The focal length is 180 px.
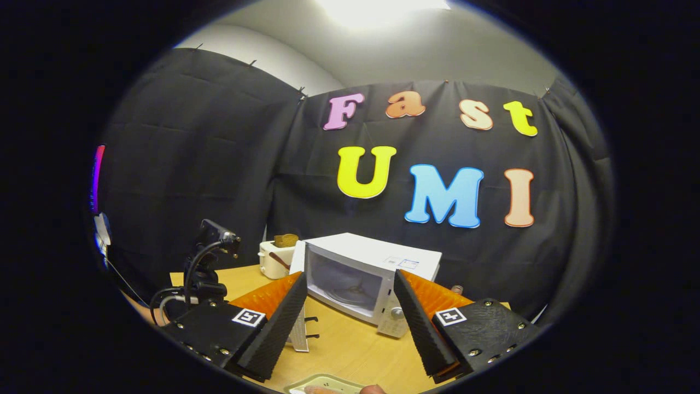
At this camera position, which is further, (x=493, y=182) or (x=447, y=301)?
(x=493, y=182)

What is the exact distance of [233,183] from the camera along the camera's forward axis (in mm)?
1066

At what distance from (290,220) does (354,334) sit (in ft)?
2.836

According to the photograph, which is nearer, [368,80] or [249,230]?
[249,230]

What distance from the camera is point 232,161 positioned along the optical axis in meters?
1.047

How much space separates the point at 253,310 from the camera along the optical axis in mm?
75

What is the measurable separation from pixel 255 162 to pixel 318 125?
22.39 inches

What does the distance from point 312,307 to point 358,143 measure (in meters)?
0.957

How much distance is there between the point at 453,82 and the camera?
28.46 inches

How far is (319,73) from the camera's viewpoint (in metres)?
2.055

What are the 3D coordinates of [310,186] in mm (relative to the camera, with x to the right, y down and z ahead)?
(-251, -105, 1082)

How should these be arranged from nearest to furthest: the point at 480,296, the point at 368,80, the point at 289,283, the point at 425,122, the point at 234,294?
the point at 289,283
the point at 234,294
the point at 480,296
the point at 425,122
the point at 368,80

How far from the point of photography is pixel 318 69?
79.19 inches

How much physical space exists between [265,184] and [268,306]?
1.219m

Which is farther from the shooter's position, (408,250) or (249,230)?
(249,230)

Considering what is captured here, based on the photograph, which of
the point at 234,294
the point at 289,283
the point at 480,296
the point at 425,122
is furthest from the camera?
the point at 425,122

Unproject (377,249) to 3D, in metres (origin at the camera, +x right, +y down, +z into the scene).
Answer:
(0.084, 0.176, 0.534)

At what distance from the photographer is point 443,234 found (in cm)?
70.7

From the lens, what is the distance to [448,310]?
6.9 centimetres

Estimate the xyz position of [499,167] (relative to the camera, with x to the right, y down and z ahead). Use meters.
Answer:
(0.680, -0.176, 0.579)

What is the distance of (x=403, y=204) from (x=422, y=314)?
0.777 m

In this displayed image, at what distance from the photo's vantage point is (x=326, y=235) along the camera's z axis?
3.257ft

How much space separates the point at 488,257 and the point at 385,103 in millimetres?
1137
